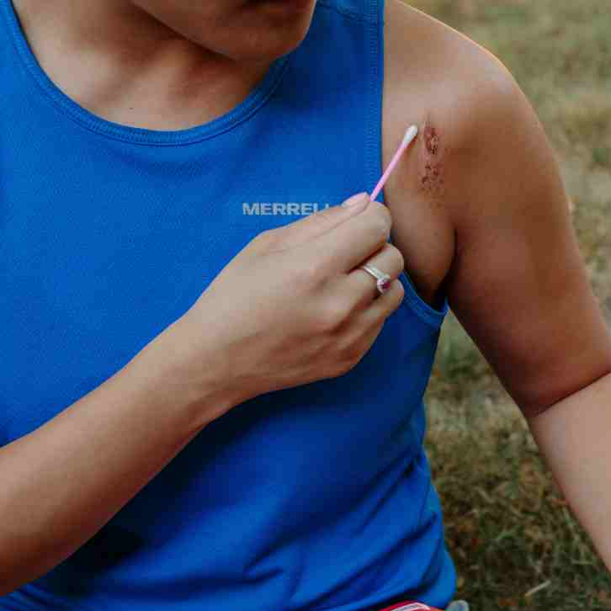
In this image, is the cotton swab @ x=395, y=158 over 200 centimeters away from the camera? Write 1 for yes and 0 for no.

0

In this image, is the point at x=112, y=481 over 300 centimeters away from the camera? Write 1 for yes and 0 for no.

0

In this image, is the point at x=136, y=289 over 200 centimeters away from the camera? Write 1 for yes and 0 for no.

0

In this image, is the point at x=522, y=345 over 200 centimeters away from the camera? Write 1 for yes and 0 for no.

0

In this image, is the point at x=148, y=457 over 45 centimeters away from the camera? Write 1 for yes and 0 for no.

1

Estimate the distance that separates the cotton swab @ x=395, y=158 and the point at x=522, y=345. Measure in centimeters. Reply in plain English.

The cotton swab @ x=395, y=158 and the point at x=522, y=345 are 20.0 centimeters apart.

